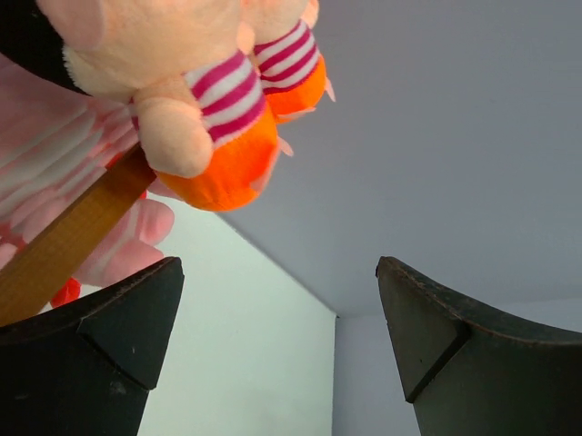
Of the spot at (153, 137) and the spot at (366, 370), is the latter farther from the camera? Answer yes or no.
Yes
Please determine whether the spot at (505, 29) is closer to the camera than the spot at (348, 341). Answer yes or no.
Yes
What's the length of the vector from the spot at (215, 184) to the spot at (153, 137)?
That's roughly 0.036 m.
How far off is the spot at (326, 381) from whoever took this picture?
0.960 m or so.
